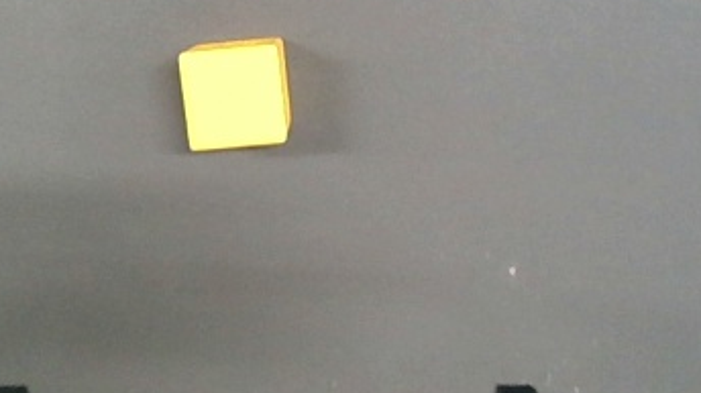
**Question:** 0.03 m of clearance, enough for the block? Return JSON.
**Answer:** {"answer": false}

**Question:** What's the depth of the block in this frame? (in m) Return JSON.
**Answer:** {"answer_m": 0.398}

